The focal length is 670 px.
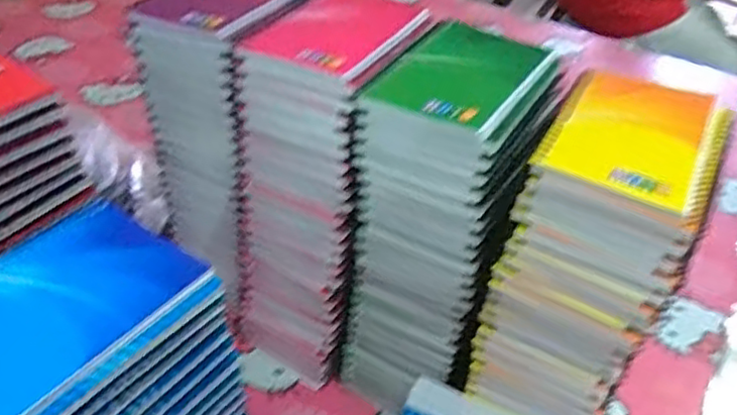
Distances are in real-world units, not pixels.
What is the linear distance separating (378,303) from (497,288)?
0.11 meters

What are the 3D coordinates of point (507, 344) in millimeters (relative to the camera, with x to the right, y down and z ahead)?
(92, 91, 439)

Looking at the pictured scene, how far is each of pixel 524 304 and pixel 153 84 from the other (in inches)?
12.39

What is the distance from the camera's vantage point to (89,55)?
1053mm

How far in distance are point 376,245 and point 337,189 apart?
4.8 cm

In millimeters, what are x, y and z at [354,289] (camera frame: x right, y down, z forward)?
(-11, 62, 508)

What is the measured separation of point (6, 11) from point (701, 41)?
5.461 ft

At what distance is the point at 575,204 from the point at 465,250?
83mm

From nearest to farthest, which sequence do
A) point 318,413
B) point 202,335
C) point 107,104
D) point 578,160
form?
point 202,335 < point 578,160 < point 318,413 < point 107,104

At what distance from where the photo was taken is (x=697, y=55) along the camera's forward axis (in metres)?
1.82

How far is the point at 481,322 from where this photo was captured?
442mm

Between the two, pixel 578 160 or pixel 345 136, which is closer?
pixel 578 160

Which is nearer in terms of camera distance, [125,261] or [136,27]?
[125,261]

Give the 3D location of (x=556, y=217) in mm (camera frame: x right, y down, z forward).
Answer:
(105, 6, 373)

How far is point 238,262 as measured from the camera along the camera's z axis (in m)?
0.56

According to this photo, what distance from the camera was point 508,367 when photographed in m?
0.45

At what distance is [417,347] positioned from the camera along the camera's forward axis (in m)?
0.50

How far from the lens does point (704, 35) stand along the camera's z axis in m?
1.81

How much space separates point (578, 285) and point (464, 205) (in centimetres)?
8.1

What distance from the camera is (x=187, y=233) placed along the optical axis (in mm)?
616

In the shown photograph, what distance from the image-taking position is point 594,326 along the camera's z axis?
397 mm

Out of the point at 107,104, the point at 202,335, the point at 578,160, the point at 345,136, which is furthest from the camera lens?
the point at 107,104
